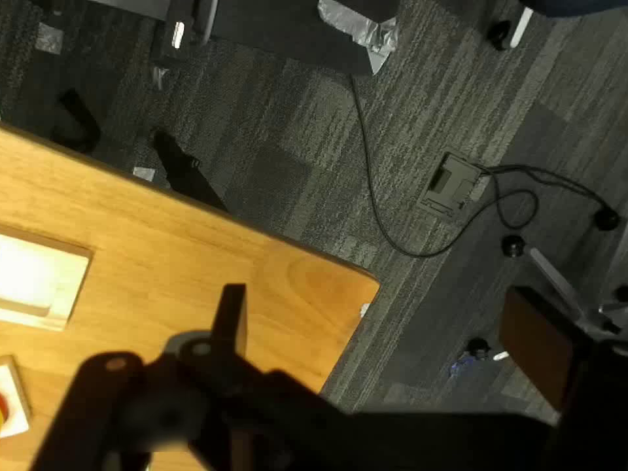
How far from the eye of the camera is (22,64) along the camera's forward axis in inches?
39.88

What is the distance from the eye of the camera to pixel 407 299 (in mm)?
1619

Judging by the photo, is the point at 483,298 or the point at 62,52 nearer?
the point at 62,52

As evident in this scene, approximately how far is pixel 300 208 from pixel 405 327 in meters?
0.591

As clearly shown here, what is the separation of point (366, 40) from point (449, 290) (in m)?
1.334

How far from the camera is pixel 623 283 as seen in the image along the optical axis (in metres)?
1.946

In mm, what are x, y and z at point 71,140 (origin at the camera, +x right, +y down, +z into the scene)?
(-569, -224, 1098)

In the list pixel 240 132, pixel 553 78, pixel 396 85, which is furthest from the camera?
pixel 553 78

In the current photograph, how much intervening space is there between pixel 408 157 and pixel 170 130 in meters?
0.689

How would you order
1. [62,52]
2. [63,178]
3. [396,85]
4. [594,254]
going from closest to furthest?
[63,178] < [62,52] < [396,85] < [594,254]

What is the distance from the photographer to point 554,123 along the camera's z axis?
5.169ft

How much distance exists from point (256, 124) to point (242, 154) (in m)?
0.086

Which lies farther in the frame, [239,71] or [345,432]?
[239,71]

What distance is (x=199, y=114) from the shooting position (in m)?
1.184

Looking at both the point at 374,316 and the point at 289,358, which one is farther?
the point at 374,316

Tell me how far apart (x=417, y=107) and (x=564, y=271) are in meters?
0.900

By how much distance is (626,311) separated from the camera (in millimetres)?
1826

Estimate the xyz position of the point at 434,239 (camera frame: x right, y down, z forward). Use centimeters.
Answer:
(38.5, 1.2, 157.3)

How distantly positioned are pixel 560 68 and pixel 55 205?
160.5 centimetres

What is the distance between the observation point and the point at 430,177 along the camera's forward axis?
1491 mm

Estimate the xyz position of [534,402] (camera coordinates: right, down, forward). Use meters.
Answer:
(0.891, 0.680, 2.003)

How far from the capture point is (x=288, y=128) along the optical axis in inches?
50.31

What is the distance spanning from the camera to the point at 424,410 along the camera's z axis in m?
1.807
